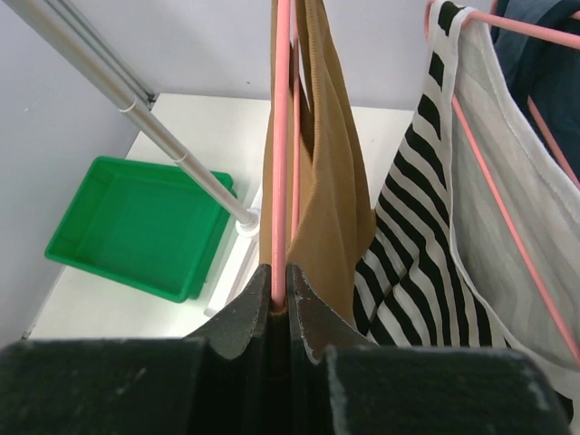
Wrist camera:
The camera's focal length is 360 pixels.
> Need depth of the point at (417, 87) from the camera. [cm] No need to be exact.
It's roughly 63 centimetres from the lens.
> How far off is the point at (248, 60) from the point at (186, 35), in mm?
Just about 132 millimetres.
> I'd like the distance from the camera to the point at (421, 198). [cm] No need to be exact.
That's 37 centimetres.
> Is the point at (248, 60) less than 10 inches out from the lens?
No.
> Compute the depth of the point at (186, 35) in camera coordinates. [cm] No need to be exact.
Looks like 70 centimetres.
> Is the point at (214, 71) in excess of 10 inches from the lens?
Yes.
